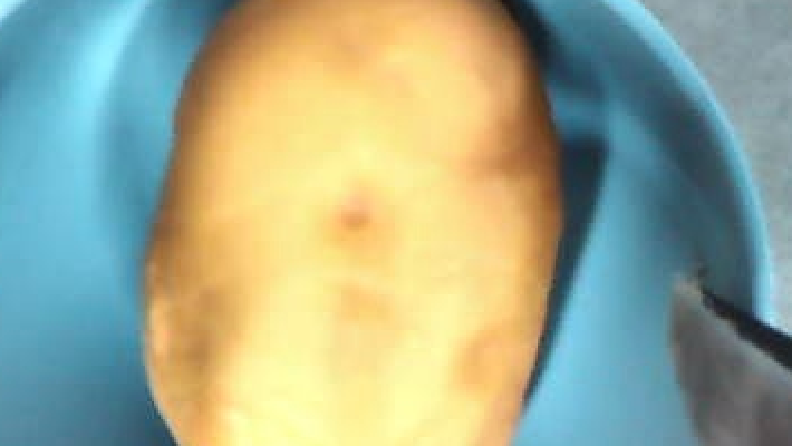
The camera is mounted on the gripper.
- In the left-right direction, how far is the blue bowl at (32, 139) from the fingers? Answer in a sentence.
- The lateral move that lines the hand up with the blue bowl is 4.7 centimeters left.
- Is the separation between the potato and the tool tip below 2.1 centimeters? Reply YES or NO.
- YES
- How far away along the pointing direction is the blue bowl from the gripper fingertips? Answer in a sentence.
- The remaining forward travel before the fingers are even with the blue bowl is 2.7 centimeters.
- Find the gripper-frame vertical offset from the pointing axis to the blue bowl. Answer in a sentence.
- From the hand camera's perspective, the blue bowl is offset from the gripper centerline by 1.3 centimeters up.
